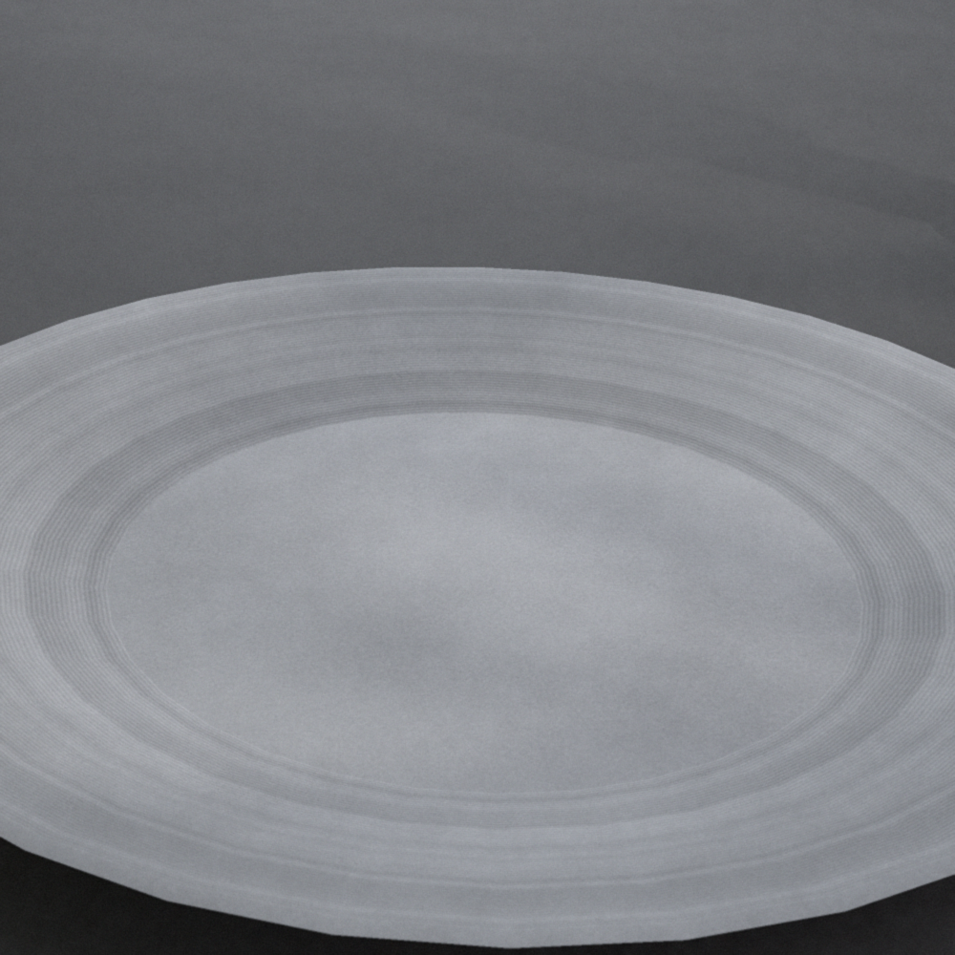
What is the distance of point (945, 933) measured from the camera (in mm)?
234

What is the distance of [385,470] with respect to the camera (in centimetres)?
35.2

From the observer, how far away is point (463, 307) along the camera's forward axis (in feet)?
1.337

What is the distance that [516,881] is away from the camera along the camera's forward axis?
217 millimetres

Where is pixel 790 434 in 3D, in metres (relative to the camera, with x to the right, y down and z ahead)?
(0.070, -0.010, 0.364)

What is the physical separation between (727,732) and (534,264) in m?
0.245

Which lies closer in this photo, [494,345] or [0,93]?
[494,345]

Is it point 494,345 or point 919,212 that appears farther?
point 919,212

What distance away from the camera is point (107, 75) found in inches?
27.01

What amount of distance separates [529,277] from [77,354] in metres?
0.116

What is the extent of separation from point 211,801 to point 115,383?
150 mm

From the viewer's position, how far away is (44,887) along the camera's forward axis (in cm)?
23.6

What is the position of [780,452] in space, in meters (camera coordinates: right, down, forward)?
(0.067, -0.006, 0.360)

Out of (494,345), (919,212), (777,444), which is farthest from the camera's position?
(919,212)

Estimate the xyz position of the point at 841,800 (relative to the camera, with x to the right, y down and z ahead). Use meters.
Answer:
(0.053, 0.047, 0.240)

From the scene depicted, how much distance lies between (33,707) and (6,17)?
24.00 inches

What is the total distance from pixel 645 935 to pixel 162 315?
23.0 centimetres

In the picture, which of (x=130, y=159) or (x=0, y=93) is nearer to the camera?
(x=130, y=159)

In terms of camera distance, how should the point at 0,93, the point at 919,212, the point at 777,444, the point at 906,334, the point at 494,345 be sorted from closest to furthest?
the point at 777,444
the point at 494,345
the point at 906,334
the point at 919,212
the point at 0,93

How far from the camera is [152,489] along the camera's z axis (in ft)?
1.113

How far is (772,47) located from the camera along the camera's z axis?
2.572 feet

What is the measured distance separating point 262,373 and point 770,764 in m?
0.171

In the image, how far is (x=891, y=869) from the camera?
214 millimetres
